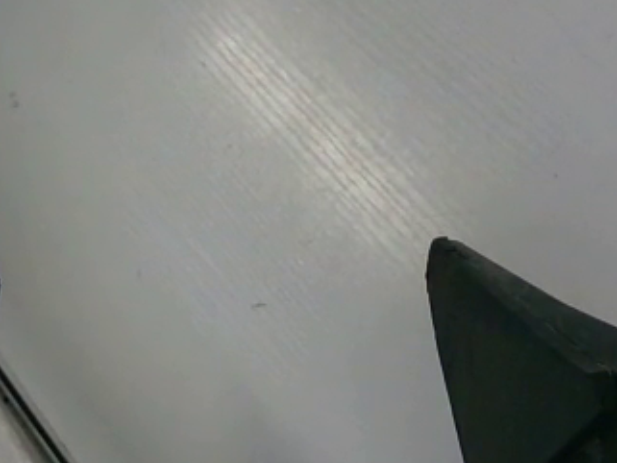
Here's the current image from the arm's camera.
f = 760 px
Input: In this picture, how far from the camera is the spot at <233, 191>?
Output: The depth is 34.1 centimetres.
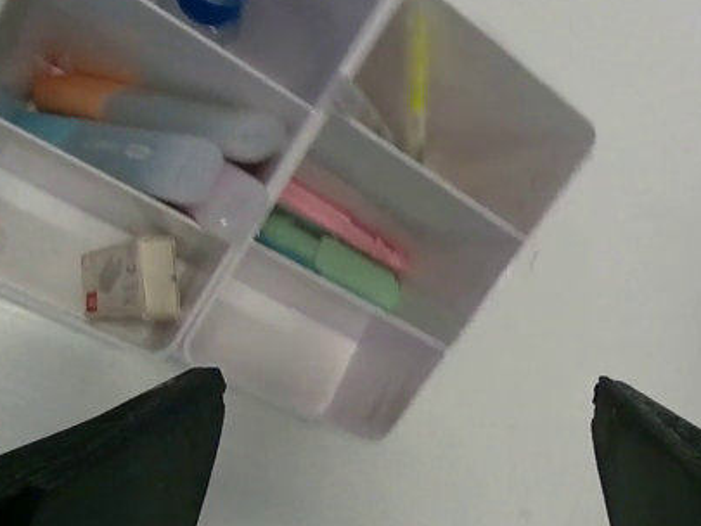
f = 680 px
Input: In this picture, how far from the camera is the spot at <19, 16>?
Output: The depth is 23.5 centimetres.
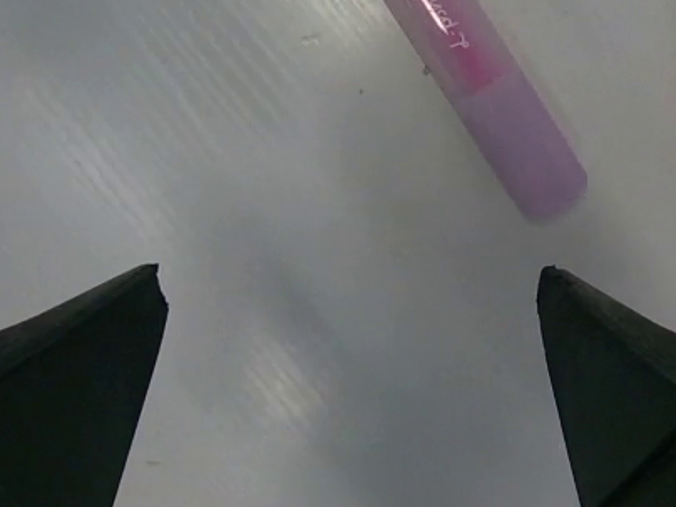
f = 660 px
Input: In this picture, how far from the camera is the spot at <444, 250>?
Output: The depth is 22.7 centimetres.
